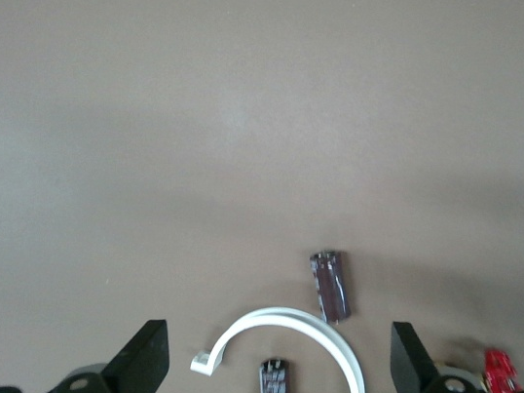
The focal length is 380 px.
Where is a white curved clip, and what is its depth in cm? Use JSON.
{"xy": [294, 319], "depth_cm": 36.1}
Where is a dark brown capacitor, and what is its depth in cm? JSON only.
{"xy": [326, 265], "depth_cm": 34.6}
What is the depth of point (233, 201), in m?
0.388
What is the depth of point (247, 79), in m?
0.370
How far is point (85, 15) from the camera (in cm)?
41.2
